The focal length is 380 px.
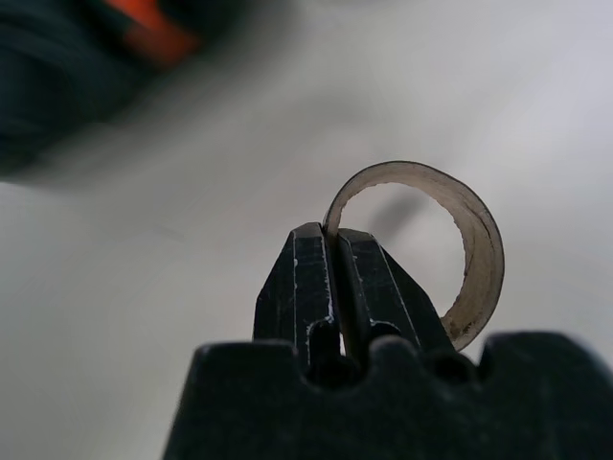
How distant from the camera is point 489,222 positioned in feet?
0.36

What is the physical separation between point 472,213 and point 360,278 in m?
0.06

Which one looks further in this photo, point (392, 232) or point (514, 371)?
point (392, 232)

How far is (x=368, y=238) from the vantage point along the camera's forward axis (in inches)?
3.44

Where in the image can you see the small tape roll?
[451, 240]

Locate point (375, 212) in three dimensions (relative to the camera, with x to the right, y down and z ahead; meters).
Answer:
(0.028, -0.006, 0.139)

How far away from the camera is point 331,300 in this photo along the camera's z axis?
0.07m

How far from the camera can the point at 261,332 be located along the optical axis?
64mm

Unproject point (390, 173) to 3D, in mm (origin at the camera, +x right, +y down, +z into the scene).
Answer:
(30, -18, 125)

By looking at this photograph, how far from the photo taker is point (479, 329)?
0.10m

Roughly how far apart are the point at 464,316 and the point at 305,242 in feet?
0.18

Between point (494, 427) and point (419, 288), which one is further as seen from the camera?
point (419, 288)

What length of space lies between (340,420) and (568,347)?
0.04 meters

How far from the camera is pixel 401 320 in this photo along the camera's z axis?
6.4 cm

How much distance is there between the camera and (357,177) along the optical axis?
128mm

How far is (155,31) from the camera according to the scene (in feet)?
0.47

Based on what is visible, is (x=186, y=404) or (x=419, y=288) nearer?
(x=186, y=404)
